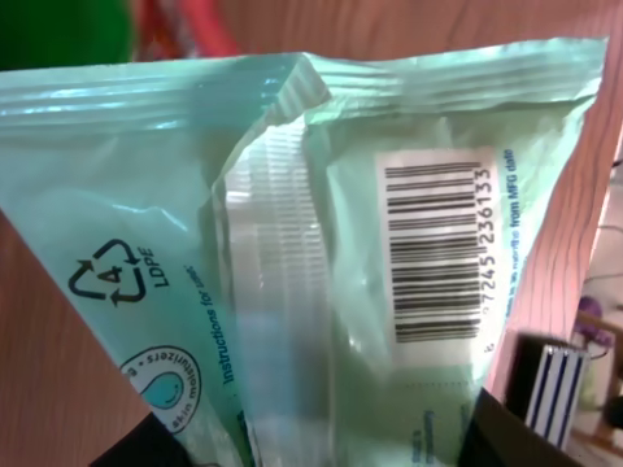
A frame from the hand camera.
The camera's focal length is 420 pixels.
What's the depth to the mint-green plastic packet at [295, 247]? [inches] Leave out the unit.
2.8
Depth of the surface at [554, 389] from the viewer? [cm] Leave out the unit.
38.3
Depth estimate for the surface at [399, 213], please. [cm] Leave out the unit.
6.7
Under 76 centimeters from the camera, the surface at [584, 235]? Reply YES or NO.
YES.
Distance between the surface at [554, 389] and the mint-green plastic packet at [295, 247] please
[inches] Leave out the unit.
16.2
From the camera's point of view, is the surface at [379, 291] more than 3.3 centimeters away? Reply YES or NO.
YES.
